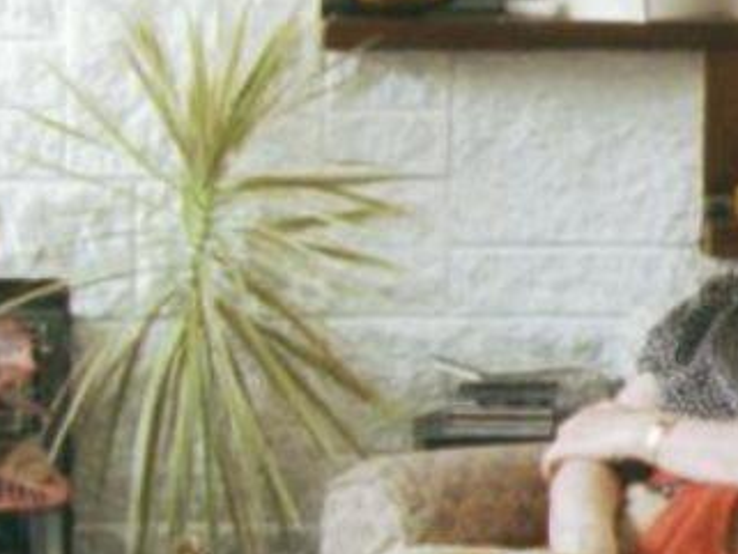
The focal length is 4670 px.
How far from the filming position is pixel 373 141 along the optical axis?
5.25 m

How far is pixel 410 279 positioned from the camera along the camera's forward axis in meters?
5.28

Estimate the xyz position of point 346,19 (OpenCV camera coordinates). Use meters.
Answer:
(-0.03, -0.28, 5.16)

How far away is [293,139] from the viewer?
524 cm

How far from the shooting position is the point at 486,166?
17.3 ft

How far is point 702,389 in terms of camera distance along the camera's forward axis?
176 inches

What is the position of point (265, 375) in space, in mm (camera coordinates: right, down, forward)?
(-114, 109, 5155)

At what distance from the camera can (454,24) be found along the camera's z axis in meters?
5.14

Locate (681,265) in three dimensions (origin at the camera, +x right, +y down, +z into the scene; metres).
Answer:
(0.35, -0.01, 5.30)

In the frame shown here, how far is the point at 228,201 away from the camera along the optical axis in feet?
17.0

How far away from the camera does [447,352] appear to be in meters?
5.31

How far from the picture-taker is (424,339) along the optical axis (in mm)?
5301
